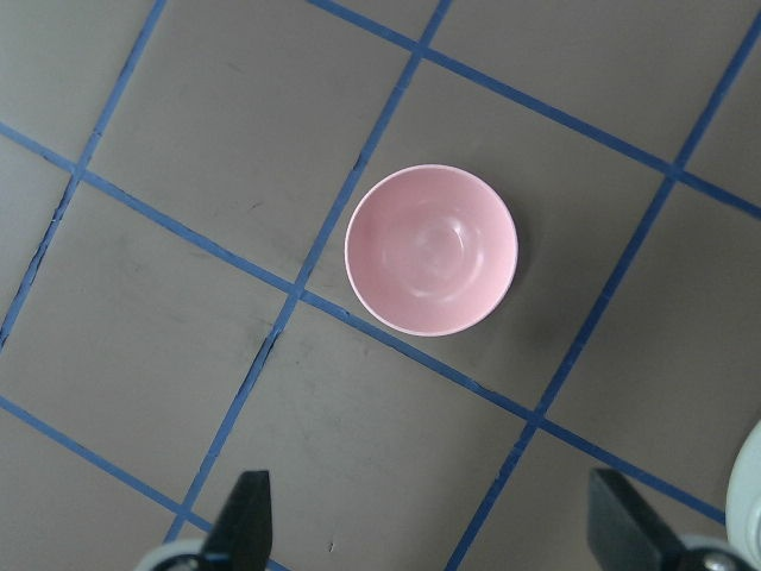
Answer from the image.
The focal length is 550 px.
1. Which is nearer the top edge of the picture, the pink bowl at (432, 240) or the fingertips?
the pink bowl at (432, 240)
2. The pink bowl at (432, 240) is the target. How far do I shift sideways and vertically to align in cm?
right: 2.9 centimeters, then up: 6.4 centimeters
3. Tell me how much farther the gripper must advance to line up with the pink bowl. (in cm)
about 32.5 centimeters
